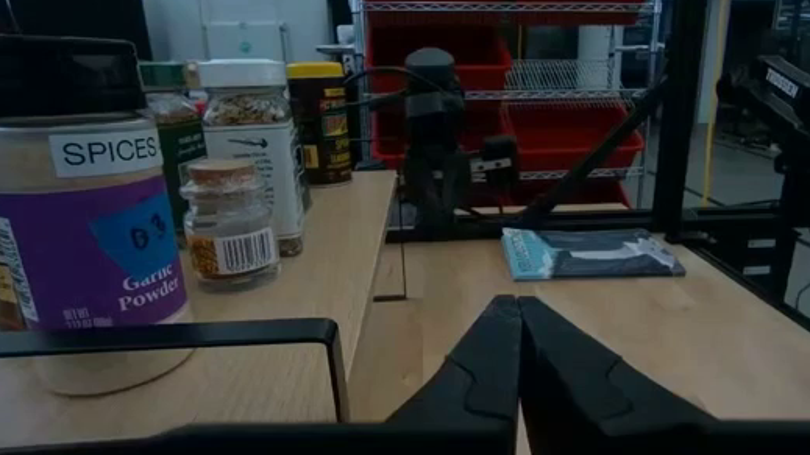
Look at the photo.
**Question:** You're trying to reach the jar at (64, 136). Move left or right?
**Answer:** Left!

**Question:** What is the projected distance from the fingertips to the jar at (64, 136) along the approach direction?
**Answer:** I'd say 4.6 cm.

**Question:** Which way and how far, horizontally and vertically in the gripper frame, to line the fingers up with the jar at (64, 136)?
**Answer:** The gripper should go 12.7 cm left and 3.3 cm up.

